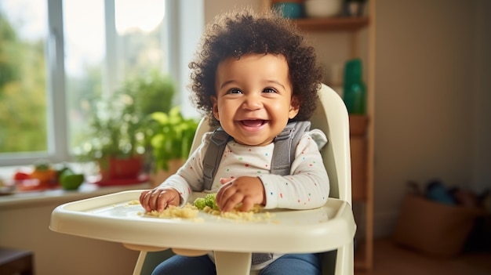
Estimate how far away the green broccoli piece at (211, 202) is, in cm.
81.7
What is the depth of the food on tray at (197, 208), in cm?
75.6
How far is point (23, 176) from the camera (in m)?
1.967
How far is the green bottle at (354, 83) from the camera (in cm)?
215.2
